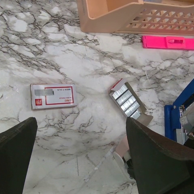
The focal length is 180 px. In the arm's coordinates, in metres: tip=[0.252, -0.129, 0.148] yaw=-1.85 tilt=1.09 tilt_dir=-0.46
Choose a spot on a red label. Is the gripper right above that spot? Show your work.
Red label: pixel (38, 102)
Where the gripper would land: (55, 125)
Gap right in the image: about -0.028 m
Gap up in the image: about 0.033 m
Image right, in the arm's axes = (cos(yaw), sin(yaw)) = (cos(-1.85), sin(-1.85)) = (-0.276, -0.961)
Image up, in the arm's axes = (-sin(yaw), cos(yaw)) = (0.961, -0.276)
Move = gap right * image right + gap up * image up = -0.028 * (-0.276, -0.961) + 0.033 * (0.961, -0.276) = (0.039, 0.018) m
Goal = tip + move = (0.252, -0.129) + (0.039, 0.018) = (0.291, -0.111) m
Distance to move = sqrt(0.039^2 + 0.018^2) = 0.043 m
Lined up (within 0.02 m)? 0.043 >= 0.02, so no
